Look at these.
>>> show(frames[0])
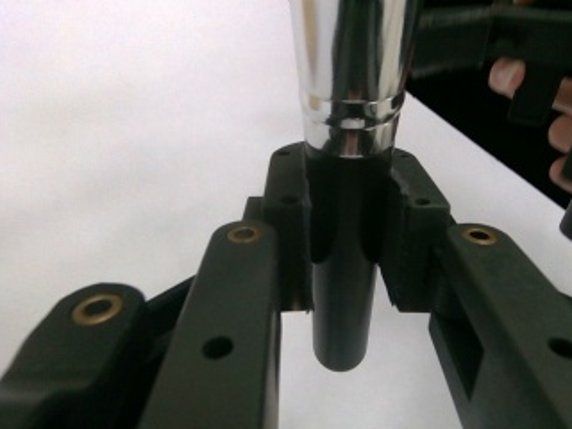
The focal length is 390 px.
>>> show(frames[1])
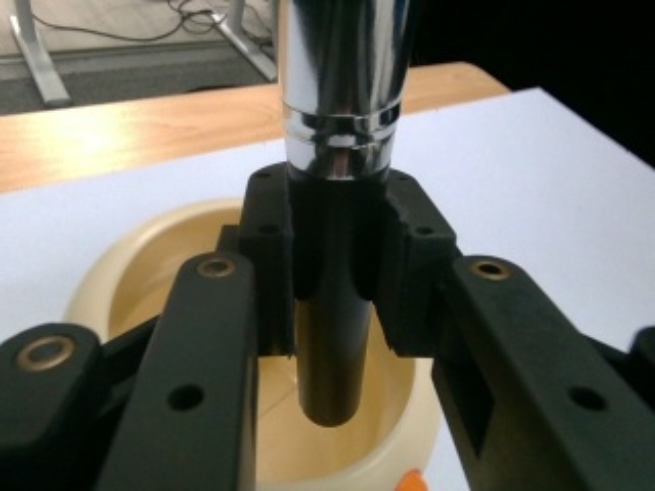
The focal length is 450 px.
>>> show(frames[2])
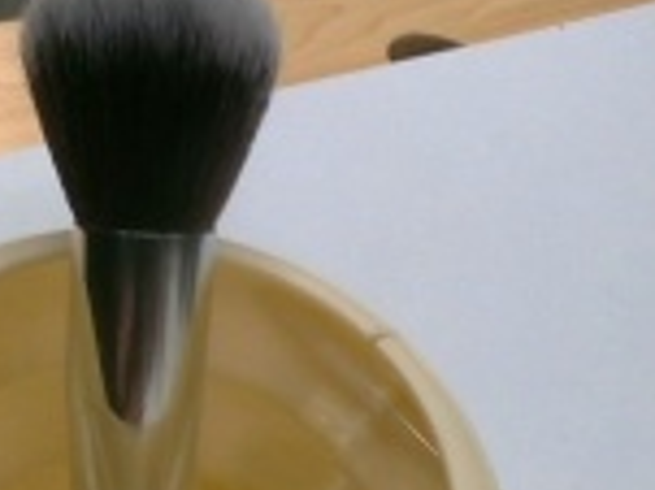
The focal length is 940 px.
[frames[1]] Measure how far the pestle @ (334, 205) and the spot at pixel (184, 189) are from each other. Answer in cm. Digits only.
20.1
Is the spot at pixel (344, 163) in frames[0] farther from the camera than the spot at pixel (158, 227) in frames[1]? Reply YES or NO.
NO
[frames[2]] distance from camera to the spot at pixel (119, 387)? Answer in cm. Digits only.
12.4
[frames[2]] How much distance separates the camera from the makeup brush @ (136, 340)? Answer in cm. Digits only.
12.3
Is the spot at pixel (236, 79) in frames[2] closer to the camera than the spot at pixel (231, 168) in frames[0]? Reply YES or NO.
YES
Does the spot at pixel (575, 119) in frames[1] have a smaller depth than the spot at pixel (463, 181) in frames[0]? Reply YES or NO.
NO
